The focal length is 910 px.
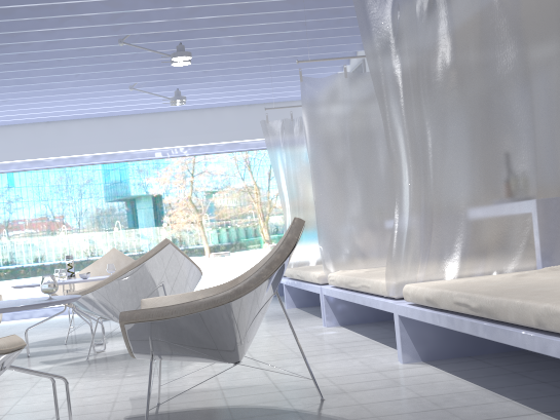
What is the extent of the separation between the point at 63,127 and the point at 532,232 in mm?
8037

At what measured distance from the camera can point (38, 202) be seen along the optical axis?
1316 centimetres

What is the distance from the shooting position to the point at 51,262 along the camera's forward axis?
518 inches

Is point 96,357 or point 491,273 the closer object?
point 491,273

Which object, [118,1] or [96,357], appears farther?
[118,1]

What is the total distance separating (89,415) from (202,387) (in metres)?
0.66

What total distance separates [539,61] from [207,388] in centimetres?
234

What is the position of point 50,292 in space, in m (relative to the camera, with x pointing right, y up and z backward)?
(-0.86, -0.31, -3.38)

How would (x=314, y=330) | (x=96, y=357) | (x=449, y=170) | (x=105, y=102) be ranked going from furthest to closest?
(x=105, y=102) → (x=314, y=330) → (x=96, y=357) → (x=449, y=170)

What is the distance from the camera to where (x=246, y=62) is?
932 cm

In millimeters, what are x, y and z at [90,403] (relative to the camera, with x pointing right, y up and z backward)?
(-886, -905, -4200)

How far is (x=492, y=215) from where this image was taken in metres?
4.66

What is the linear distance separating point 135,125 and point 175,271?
6.02 m

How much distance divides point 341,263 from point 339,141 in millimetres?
907

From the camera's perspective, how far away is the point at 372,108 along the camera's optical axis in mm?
6878

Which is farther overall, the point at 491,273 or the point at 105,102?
the point at 105,102

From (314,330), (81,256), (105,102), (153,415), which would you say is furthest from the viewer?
(81,256)

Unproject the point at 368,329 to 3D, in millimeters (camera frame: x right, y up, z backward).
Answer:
(612, -826, -6287)

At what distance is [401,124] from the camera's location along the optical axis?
4.58 meters

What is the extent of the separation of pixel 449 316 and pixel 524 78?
5.12 ft

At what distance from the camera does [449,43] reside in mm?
4611

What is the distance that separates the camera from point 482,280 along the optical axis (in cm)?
397

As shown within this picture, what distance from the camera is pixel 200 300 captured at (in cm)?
327
